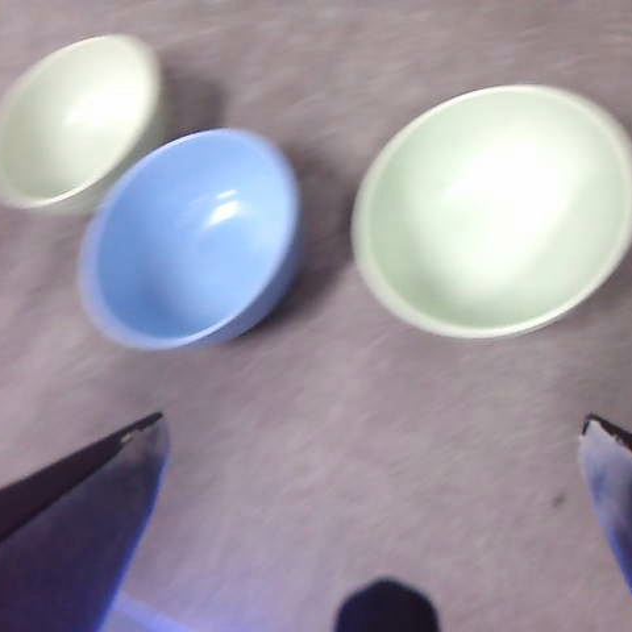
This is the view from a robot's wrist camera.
Q1. Distance of the top green bowl at (500, 207) from the gripper fingertips? Answer in cm.
A1. about 24.1 cm

Q2. What's the remaining forward stroke to the blue bowl at (190, 249)? Answer in cm.
A2. about 27.7 cm

Q3. What lateral offset do the fingertips have to make up to be aligned with the blue bowl at (190, 249)? Answer in cm.
A3. 12.7 cm left

